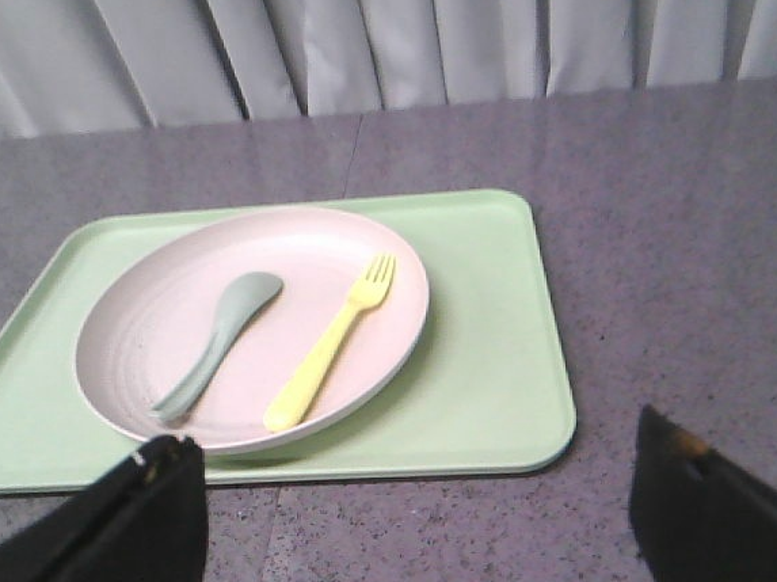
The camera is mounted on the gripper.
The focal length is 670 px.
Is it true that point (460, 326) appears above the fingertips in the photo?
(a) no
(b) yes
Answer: b
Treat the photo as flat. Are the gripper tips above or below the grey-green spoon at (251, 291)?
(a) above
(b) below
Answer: b
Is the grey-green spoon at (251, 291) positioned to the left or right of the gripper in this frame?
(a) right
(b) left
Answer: b
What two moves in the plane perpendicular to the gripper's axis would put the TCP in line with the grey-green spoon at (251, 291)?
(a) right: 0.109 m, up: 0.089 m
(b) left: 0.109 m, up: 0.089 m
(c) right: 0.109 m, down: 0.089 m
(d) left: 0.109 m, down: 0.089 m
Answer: d
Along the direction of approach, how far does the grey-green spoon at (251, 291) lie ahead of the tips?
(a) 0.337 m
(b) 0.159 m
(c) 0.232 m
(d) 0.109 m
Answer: a
